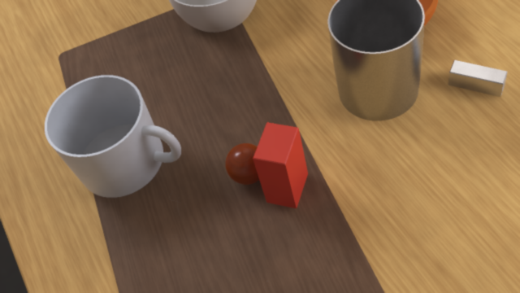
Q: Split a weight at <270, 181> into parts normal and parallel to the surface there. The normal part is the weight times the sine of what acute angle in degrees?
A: 0
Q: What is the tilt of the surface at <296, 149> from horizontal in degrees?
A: 90
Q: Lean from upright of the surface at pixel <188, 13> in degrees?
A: 4
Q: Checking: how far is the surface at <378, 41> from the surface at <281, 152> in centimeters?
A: 19.6
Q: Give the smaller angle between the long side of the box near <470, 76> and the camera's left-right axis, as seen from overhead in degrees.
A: 25
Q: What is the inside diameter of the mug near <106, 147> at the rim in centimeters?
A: 9.2
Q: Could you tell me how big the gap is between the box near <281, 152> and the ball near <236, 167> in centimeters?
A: 0.7
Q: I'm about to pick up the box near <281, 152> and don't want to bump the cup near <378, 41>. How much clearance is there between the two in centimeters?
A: 8.0
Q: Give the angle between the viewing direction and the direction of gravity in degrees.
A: 36
